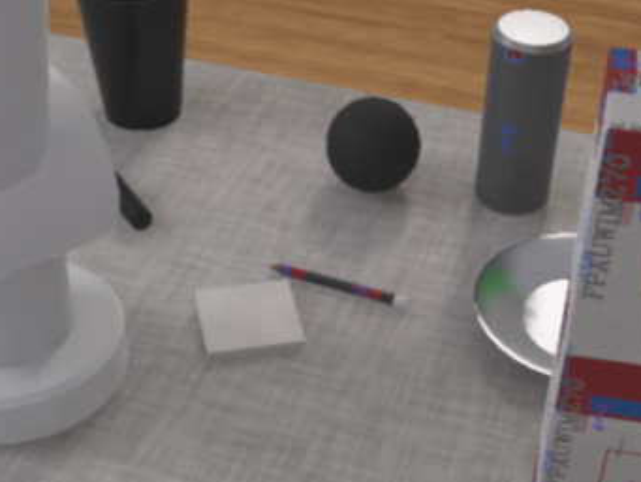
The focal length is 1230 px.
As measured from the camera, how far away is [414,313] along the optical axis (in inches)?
30.45

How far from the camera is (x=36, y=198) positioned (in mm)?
620

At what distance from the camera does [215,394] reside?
0.715 meters

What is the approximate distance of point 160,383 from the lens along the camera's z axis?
722 mm

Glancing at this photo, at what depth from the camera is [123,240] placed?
830 mm

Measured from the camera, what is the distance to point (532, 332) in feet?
2.475
